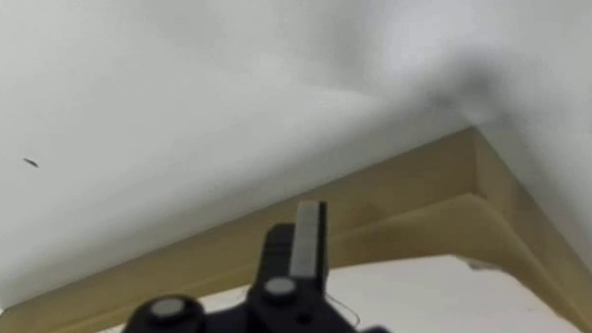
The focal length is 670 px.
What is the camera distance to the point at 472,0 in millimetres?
144

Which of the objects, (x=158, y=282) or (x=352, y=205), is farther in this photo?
(x=158, y=282)

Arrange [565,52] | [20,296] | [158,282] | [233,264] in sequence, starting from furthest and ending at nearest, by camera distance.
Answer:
1. [20,296]
2. [158,282]
3. [233,264]
4. [565,52]

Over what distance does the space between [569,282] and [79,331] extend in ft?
0.550

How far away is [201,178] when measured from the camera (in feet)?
0.683

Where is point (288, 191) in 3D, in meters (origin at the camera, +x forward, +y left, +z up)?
(0.205, 0.002, -0.008)

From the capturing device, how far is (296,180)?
0.200 meters

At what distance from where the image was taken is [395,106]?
17.1cm

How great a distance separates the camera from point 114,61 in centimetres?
17.9

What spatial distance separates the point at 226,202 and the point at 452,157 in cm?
7.8

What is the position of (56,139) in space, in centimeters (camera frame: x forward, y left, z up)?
(20.8, 7.2, 0.8)

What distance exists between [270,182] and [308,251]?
69 mm

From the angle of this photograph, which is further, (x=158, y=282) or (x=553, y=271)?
(x=158, y=282)

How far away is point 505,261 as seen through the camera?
0.169 m

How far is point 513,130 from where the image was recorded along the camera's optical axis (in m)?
0.169

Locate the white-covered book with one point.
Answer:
[450,304]

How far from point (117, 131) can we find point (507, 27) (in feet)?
0.375

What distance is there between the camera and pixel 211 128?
0.625 feet
